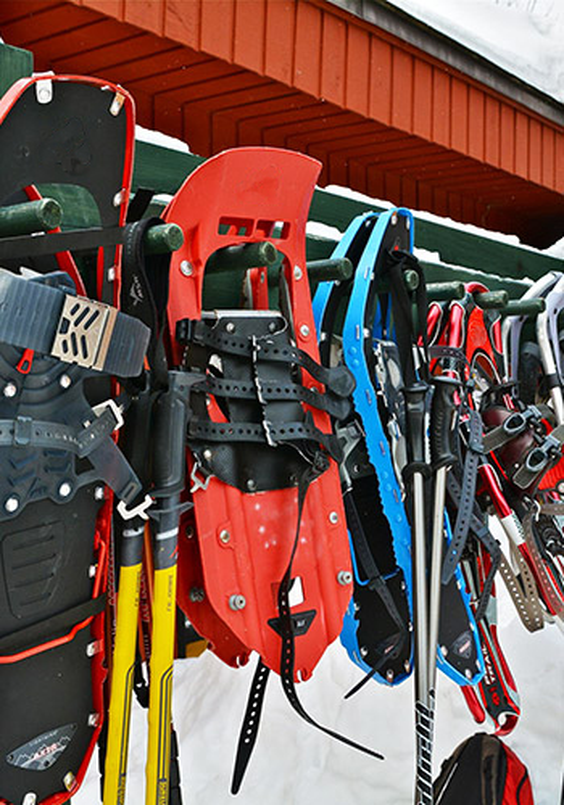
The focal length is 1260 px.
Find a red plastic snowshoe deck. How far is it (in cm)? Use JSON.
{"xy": [261, 516], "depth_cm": 138.5}
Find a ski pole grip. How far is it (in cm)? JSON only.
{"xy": [170, 437], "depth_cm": 124.6}
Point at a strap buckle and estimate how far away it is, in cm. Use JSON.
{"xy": [84, 332], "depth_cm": 116.5}
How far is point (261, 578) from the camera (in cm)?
137.7
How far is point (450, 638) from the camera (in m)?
1.641
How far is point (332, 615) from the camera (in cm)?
144.0
